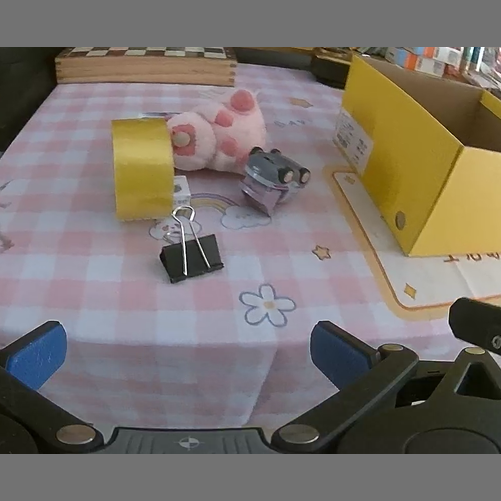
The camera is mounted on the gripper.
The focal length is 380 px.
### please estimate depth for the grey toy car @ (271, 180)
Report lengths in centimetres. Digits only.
31.2

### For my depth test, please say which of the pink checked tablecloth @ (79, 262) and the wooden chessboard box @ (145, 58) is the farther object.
wooden chessboard box

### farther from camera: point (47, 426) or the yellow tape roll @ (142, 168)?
yellow tape roll @ (142, 168)

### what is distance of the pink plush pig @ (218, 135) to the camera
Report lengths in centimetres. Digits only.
33.8

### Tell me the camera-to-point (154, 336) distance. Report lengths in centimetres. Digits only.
23.7

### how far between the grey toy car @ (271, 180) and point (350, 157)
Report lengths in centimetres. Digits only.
17.3

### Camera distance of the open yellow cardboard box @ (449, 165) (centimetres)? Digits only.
26.7

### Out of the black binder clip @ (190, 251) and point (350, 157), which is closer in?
black binder clip @ (190, 251)

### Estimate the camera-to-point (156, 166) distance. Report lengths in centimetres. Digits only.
25.9

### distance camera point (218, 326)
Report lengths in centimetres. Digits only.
25.1

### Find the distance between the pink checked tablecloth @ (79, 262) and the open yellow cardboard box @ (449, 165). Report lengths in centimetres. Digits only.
29.9

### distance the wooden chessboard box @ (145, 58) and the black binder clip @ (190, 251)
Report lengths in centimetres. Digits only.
39.1

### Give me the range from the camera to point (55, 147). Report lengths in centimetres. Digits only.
37.5

